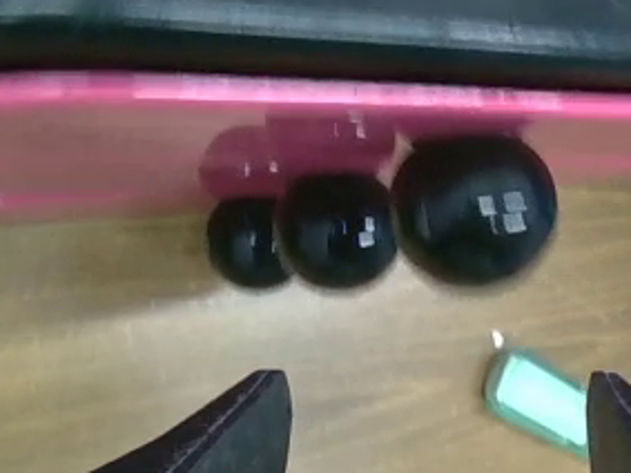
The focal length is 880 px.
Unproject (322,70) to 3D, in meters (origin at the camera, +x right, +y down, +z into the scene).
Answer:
(0.001, -0.022, 0.119)

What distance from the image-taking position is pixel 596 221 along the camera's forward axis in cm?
35.9

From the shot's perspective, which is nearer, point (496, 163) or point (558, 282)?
point (496, 163)

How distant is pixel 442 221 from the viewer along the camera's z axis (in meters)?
0.148

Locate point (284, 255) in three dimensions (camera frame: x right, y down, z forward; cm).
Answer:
(-0.7, 0.5, 20.9)

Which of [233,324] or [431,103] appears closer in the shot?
[431,103]

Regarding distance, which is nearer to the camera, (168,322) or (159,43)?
(159,43)

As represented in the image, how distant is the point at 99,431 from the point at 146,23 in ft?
0.649

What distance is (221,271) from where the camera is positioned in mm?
261

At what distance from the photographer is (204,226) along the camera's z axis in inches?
11.63

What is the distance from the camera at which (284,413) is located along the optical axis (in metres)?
0.150

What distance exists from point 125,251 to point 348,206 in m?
0.109

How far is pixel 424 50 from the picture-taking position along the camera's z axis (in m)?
0.119

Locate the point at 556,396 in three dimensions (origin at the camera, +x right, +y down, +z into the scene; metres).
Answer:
(0.094, 0.062, 0.329)

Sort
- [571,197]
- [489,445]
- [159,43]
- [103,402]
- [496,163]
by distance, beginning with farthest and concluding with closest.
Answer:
1. [571,197]
2. [489,445]
3. [103,402]
4. [496,163]
5. [159,43]

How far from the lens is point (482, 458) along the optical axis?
1.081ft

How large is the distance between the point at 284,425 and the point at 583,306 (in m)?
0.235

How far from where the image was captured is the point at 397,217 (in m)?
0.157

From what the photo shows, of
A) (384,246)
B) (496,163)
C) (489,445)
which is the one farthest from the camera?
(489,445)

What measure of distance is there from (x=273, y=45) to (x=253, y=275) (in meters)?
0.152

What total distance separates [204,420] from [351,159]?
75 millimetres

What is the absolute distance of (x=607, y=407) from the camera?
12.3 cm

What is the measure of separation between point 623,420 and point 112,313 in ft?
0.654
